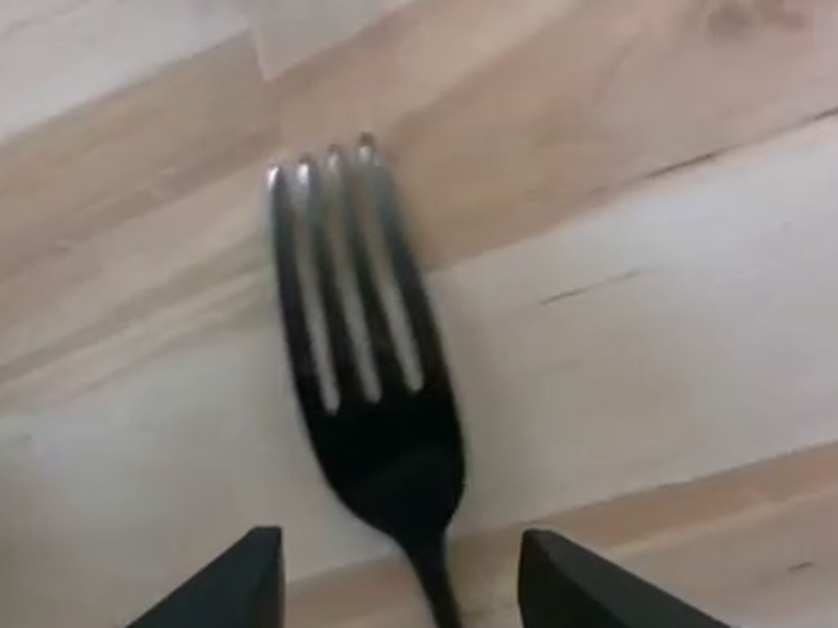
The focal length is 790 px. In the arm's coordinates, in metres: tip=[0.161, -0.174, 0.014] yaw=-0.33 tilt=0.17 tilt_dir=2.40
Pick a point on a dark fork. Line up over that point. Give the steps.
Dark fork: pixel (377, 401)
Going straight down, the gripper lands at: (414, 508)
Error right in the picture ≈ -0.006 m
Error up in the picture ≈ 0.018 m
Picture right, in the arm's axes = (cos(yaw), sin(yaw)) = (cos(-0.33), sin(-0.33)) = (0.946, -0.324)
Picture up, in the arm's axes = (-sin(yaw), cos(yaw)) = (0.324, 0.946)
Move = error right × picture right + error up × picture up = -0.006 × (0.946, -0.324) + 0.018 × (0.324, 0.946) = (0.000, 0.019) m
Target = tip + move = (0.161, -0.174) + (0.000, 0.019) = (0.161, -0.155) m
Length of the move = √(0.000² + 0.019²) = 0.019 m
Lined up before the move (within 0.02 m)? 0.019 < 0.02, so yes
